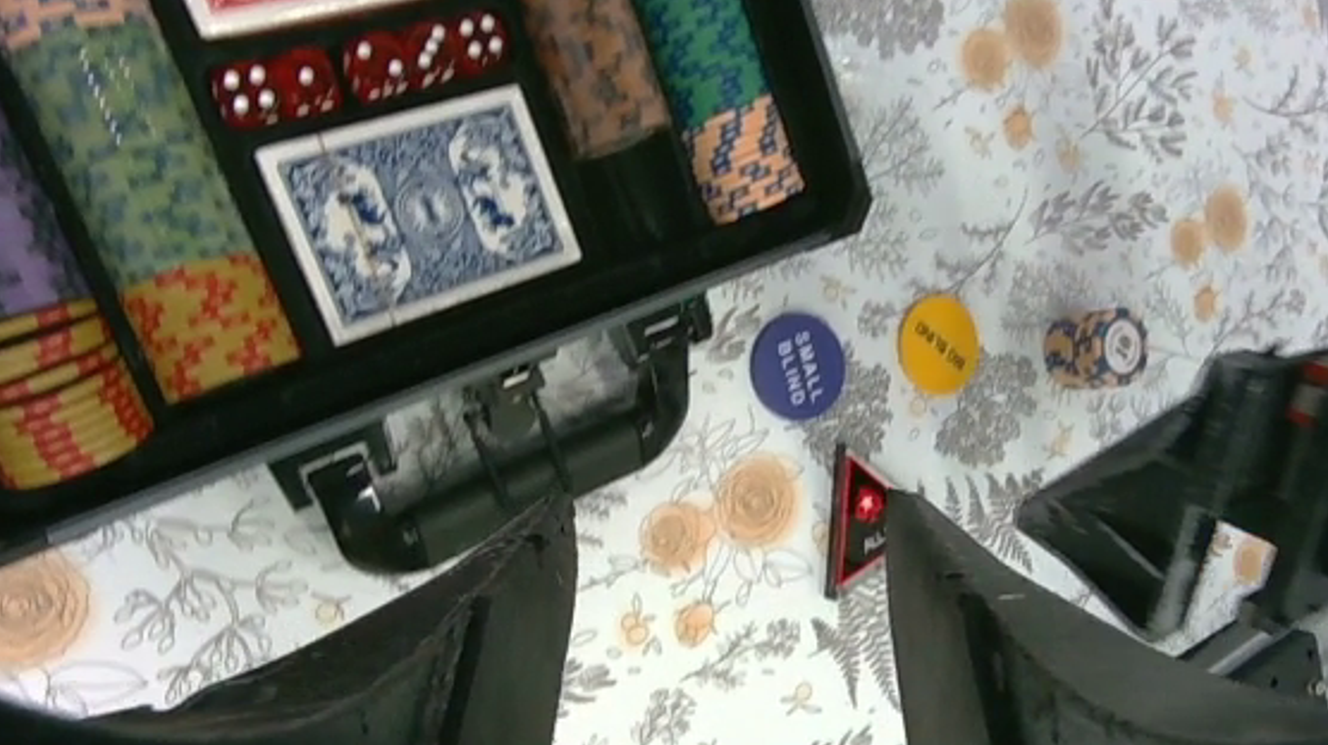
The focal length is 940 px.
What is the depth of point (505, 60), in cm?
32.9
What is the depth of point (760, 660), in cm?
41.0
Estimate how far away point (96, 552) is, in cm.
29.3
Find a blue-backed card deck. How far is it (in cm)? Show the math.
Pixel: (421, 213)
Endpoints: (293, 250), (548, 162)
Span in pixels = √((548 - 293)² + (250 - 162)²) = 270 px
Real span ≈ 9.0 cm
Distance = focal length · real span / span in pixels = 940 · 9.0 / 270 = 31.3 cm
